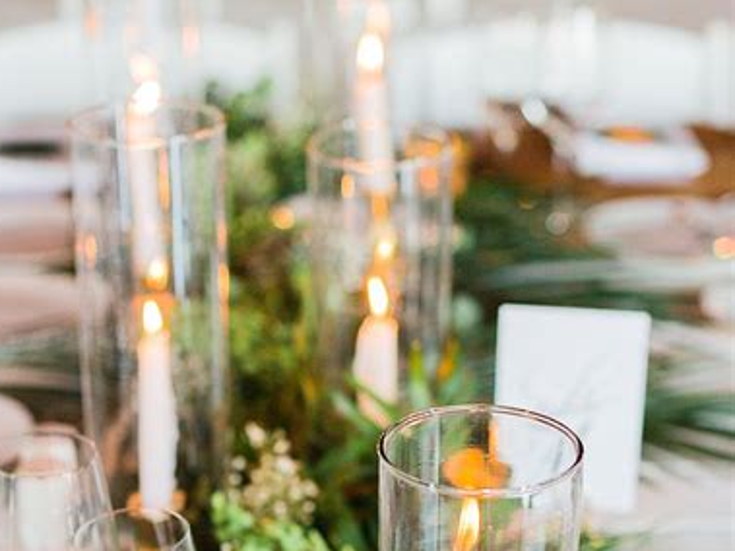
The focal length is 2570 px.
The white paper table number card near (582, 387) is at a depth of 1.7 meters.
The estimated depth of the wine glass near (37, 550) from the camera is 1.4 meters.
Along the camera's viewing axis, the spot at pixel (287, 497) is 1.6 meters out.
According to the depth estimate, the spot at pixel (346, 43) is 2.3 meters from the camera.
